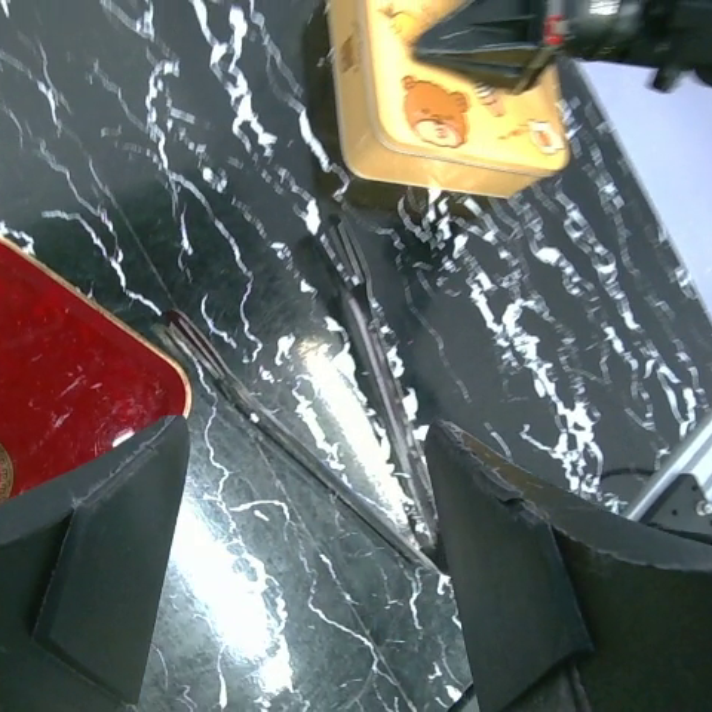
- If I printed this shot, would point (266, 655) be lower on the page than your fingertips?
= yes
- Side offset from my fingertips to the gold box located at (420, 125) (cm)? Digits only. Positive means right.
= +7.4
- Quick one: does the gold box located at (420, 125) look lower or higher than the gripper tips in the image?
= higher
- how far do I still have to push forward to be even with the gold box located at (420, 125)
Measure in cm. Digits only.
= 31.0
